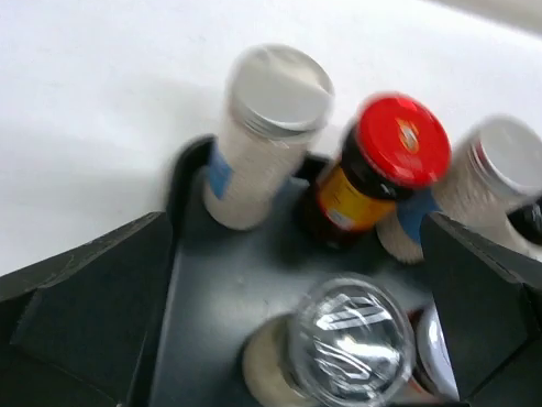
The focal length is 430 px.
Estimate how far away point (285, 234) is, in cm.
36.0
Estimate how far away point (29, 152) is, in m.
0.33
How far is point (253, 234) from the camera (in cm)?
35.1
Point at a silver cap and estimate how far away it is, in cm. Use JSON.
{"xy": [351, 336], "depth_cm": 20.0}
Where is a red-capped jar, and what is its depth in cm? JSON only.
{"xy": [395, 154], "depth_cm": 26.1}
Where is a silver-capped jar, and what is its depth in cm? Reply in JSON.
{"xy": [279, 94], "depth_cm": 23.5}
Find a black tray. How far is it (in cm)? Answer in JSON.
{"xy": [233, 278], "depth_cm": 32.9}
